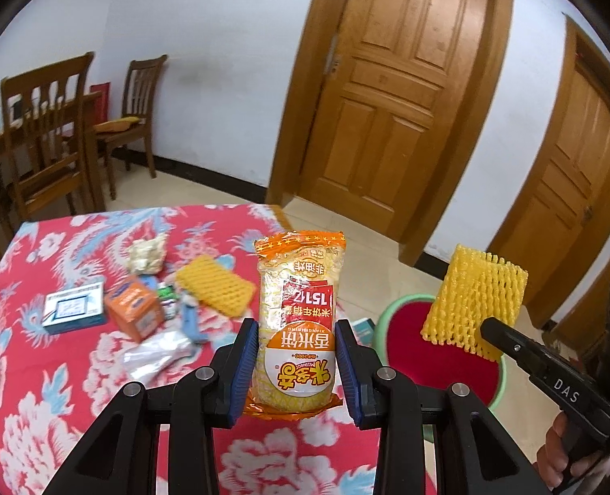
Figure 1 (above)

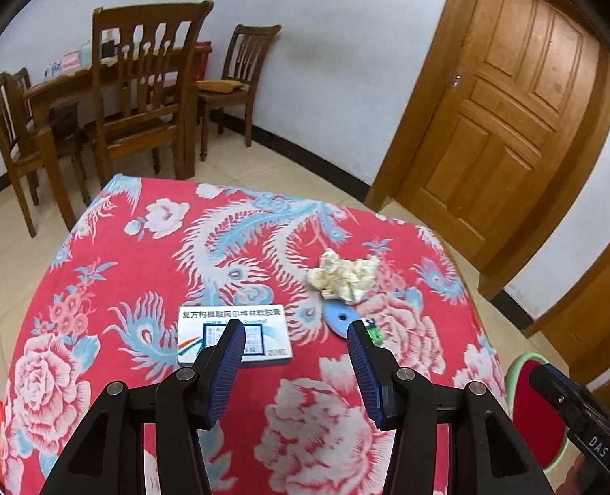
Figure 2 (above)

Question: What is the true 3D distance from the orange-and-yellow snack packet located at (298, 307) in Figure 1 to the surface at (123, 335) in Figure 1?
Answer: 22.2 centimetres

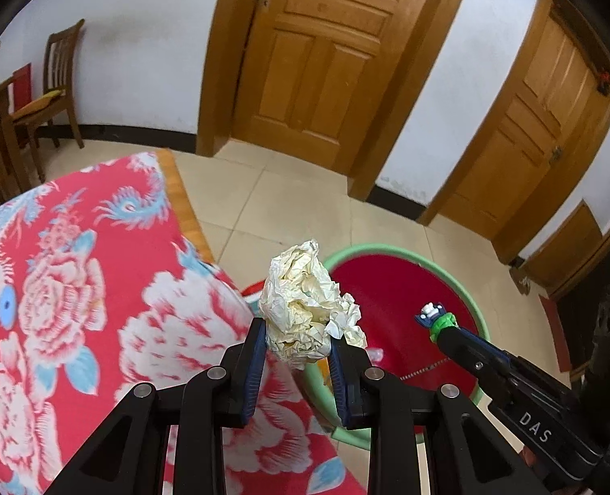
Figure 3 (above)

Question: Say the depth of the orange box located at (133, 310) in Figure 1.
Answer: 18.7 centimetres

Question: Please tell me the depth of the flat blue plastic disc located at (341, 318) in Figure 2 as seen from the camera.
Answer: 23.3 centimetres

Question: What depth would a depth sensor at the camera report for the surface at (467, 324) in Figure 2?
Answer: 27.2 centimetres

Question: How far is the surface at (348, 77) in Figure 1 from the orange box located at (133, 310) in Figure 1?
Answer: 153.2 centimetres

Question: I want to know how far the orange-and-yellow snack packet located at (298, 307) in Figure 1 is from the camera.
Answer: 11.2 centimetres

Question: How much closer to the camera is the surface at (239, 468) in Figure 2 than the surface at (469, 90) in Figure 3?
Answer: 67.6 centimetres

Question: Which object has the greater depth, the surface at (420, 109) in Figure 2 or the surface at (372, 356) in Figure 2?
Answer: The surface at (420, 109) in Figure 2

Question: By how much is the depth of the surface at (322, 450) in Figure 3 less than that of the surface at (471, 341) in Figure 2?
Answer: 12.1 centimetres

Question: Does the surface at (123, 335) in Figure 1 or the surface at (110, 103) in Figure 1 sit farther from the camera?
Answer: The surface at (110, 103) in Figure 1

